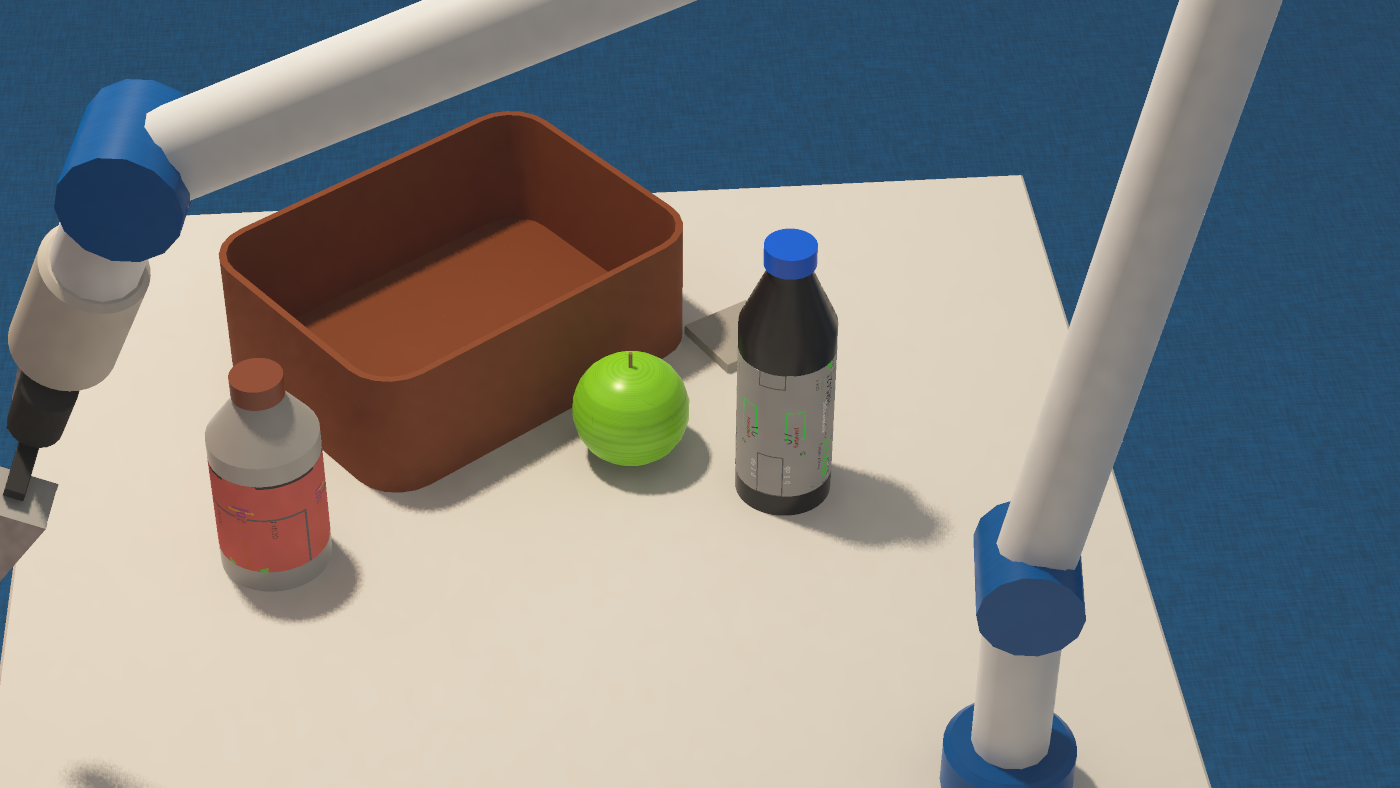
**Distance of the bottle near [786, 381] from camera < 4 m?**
Yes

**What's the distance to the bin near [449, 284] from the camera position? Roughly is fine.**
1.8 m

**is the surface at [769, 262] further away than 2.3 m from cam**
No

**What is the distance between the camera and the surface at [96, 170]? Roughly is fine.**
1.2 m

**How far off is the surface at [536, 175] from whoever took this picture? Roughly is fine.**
1.9 m

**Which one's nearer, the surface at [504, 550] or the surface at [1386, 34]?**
The surface at [504, 550]

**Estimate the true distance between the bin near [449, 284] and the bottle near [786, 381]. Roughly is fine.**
0.3 m

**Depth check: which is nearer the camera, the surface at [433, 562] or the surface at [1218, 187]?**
The surface at [433, 562]

